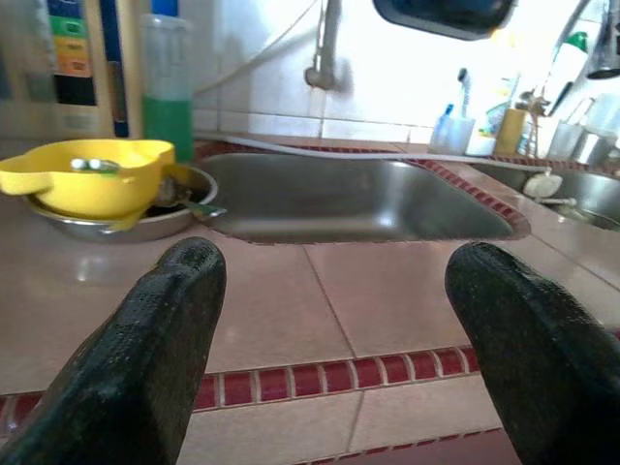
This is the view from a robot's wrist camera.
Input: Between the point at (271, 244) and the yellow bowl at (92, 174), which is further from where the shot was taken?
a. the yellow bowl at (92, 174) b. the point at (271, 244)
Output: b. the point at (271, 244)
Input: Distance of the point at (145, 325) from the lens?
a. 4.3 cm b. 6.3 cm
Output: b. 6.3 cm
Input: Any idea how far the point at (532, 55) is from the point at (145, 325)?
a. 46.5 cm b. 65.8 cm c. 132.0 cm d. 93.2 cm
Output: d. 93.2 cm
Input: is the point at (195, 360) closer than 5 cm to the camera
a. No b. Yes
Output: a. No
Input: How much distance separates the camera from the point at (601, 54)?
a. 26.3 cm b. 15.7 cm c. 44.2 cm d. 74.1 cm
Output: d. 74.1 cm
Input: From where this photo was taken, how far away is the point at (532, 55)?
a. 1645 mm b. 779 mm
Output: b. 779 mm
